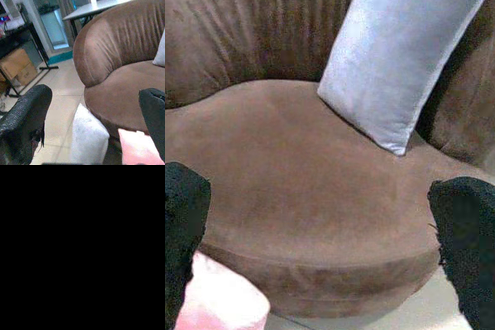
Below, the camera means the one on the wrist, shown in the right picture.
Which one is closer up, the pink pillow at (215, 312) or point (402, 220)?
The pink pillow at (215, 312).
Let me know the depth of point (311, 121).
73.1 centimetres.
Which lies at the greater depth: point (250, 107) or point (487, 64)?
Point (250, 107).
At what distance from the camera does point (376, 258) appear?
54.2 centimetres.
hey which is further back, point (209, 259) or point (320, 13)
Point (320, 13).
